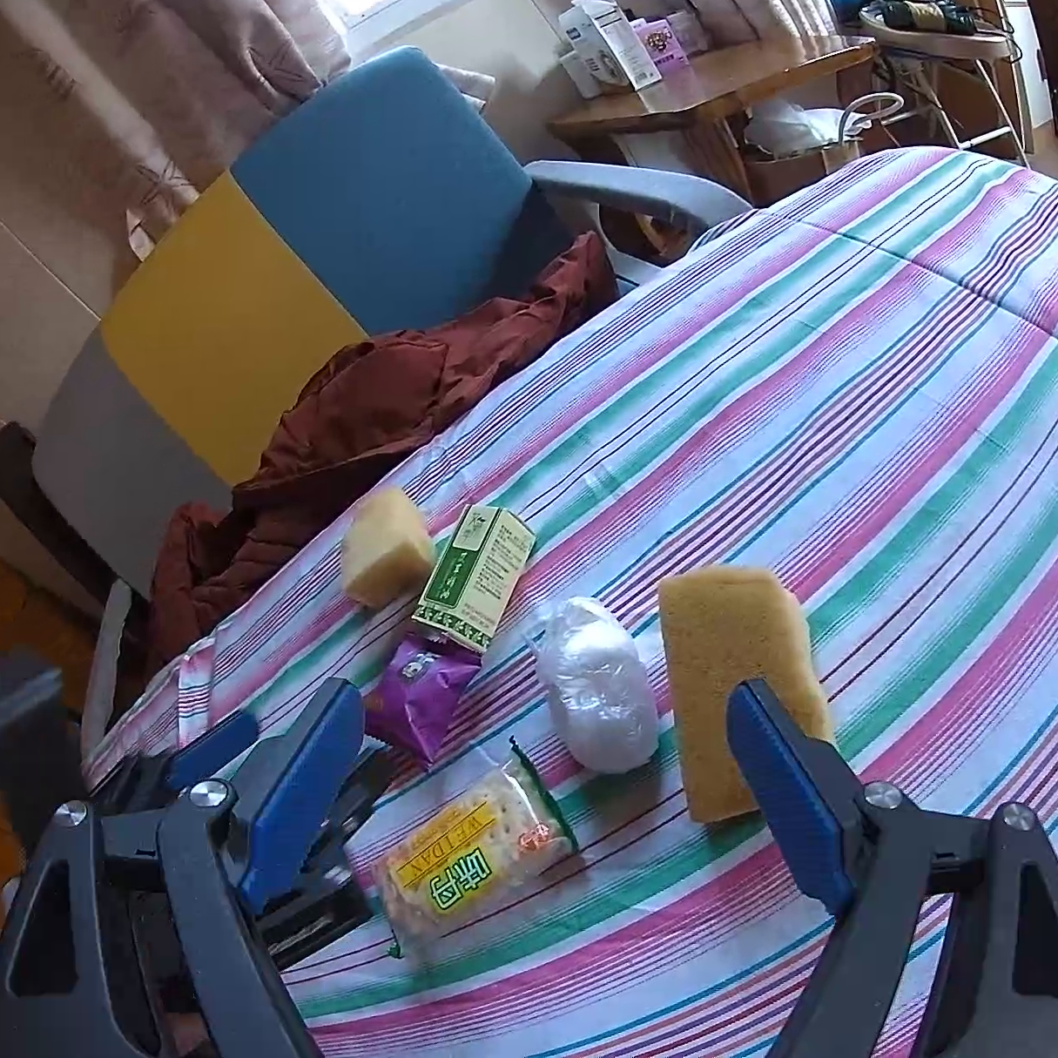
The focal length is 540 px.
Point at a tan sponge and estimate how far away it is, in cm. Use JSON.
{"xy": [388, 549], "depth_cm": 29.9}
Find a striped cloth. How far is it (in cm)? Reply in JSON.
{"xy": [945, 391], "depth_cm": 20.7}
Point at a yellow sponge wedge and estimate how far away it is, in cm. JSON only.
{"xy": [731, 623], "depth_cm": 15.9}
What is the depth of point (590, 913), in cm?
17.1
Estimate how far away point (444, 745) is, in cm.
25.2
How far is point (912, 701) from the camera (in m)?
0.15
